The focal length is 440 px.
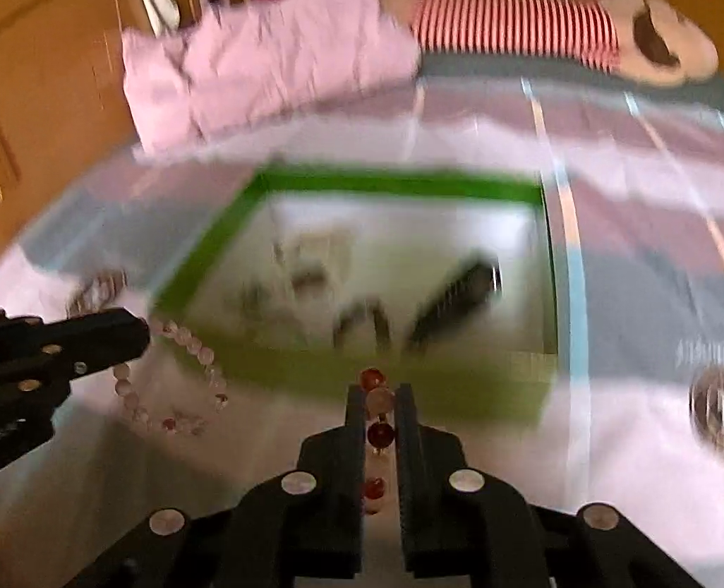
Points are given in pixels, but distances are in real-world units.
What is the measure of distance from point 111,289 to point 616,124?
0.752 m

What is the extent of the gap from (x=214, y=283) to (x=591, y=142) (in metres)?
0.529

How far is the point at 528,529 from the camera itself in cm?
6.0

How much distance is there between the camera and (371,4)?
709 millimetres

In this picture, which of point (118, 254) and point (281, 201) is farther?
point (118, 254)

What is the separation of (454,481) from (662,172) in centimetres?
58.2

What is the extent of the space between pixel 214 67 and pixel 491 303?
64.5 cm

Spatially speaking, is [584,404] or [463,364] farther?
[584,404]

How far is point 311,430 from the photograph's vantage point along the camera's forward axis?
287mm

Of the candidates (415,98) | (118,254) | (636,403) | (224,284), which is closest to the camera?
(636,403)

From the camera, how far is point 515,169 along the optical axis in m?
0.493

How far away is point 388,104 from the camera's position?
68.9 cm

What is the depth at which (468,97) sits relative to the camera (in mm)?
680

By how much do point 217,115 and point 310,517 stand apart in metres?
0.702

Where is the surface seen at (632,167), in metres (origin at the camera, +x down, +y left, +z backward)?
(-0.168, -0.358, -0.479)

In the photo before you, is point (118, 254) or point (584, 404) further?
point (118, 254)

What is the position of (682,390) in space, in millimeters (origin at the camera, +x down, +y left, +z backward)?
(74, -240, -256)

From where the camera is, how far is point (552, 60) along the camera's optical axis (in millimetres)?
856

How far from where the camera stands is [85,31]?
1.793ft

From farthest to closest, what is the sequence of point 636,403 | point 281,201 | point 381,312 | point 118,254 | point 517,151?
point 517,151 > point 118,254 > point 281,201 > point 381,312 > point 636,403

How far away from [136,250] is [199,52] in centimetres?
43.7

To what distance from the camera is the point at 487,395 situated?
0.245 meters

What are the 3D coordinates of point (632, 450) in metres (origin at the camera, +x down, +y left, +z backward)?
(0.106, -0.179, -0.236)
